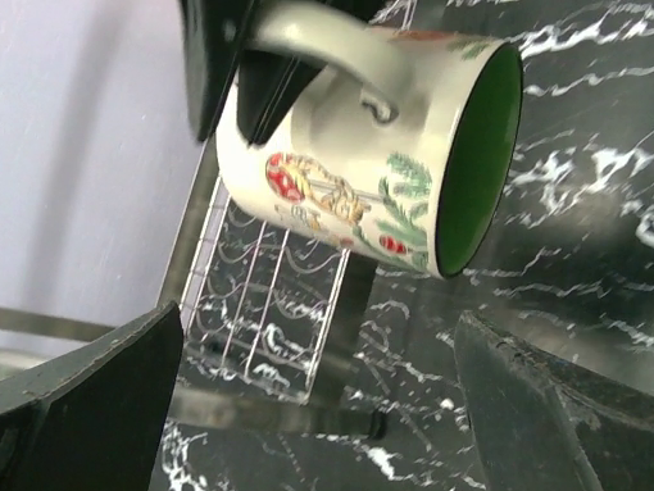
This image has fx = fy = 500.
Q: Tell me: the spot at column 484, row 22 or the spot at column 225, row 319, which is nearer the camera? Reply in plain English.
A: The spot at column 484, row 22 is closer to the camera.
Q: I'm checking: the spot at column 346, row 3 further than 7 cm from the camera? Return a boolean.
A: true
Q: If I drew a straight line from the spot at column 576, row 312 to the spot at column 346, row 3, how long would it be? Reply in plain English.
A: My estimate is 22.5 cm.
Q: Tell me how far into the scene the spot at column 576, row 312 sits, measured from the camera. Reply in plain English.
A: Estimated at 29.1 cm.
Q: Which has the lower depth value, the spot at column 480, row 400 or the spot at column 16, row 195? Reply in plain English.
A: The spot at column 480, row 400 is closer to the camera.
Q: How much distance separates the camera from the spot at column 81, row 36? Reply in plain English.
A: The spot at column 81, row 36 sits about 56.3 cm away.
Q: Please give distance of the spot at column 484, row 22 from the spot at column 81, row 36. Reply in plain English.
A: 43.4 cm
